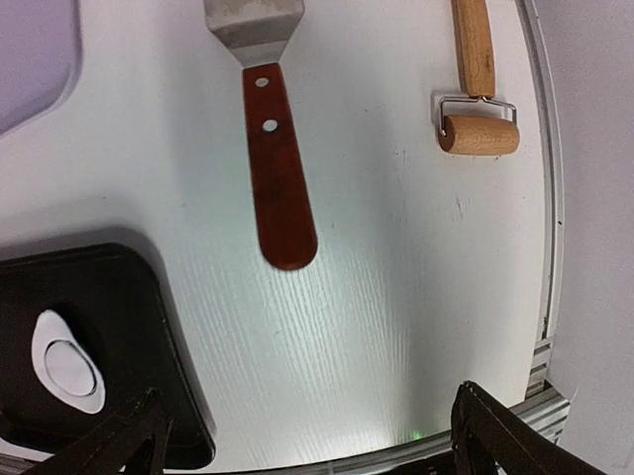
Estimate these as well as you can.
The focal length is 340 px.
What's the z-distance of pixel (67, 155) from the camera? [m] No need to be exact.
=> Pixel (67, 155) sits about 0.22 metres away.
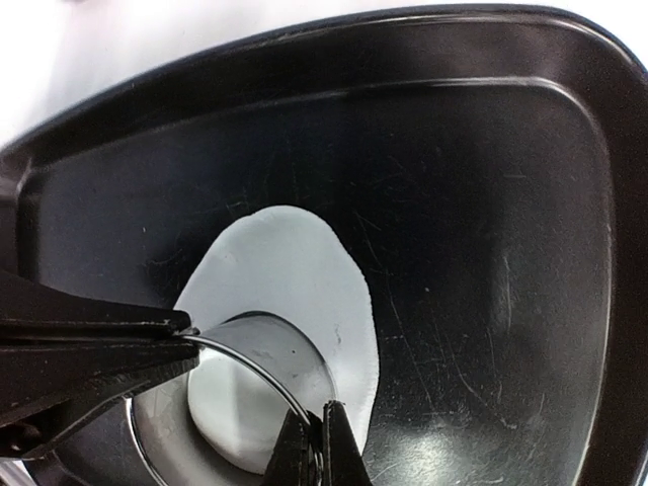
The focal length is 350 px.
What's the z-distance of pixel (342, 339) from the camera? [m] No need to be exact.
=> Pixel (342, 339) sits about 0.11 metres away.
